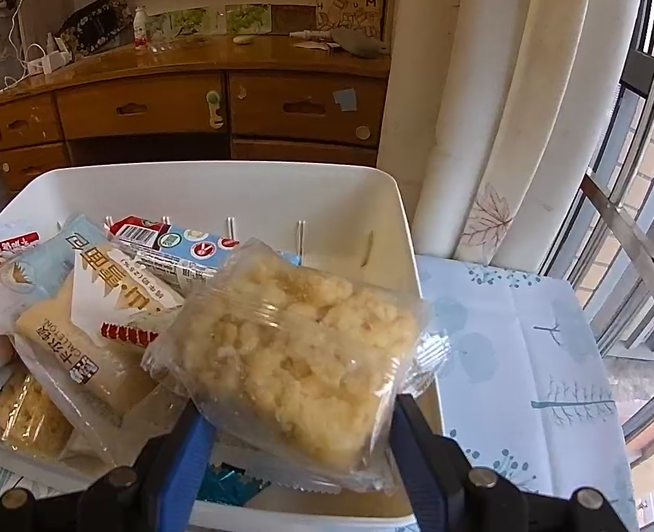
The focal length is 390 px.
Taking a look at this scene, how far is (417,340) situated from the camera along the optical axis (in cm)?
11.2

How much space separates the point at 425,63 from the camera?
0.295 m

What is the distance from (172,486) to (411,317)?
82 millimetres

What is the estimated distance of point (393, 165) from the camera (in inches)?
14.82

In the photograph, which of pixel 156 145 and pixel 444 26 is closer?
pixel 444 26

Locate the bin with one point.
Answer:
(389, 220)

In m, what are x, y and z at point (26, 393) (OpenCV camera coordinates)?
(-0.181, 0.073, 0.171)

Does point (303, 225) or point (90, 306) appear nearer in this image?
point (90, 306)

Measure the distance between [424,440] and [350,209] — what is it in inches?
9.40

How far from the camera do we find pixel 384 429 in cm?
9.4

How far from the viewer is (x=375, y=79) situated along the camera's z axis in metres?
0.709

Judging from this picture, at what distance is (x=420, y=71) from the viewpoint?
302 millimetres

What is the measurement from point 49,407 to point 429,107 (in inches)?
14.37

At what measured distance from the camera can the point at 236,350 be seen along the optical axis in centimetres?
10.5

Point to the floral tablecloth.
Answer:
[521,371]

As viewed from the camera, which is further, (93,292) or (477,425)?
(477,425)

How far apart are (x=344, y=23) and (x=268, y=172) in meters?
0.921

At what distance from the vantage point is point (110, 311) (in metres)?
0.186

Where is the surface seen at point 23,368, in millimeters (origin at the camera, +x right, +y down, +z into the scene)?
(-193, 61, 183)
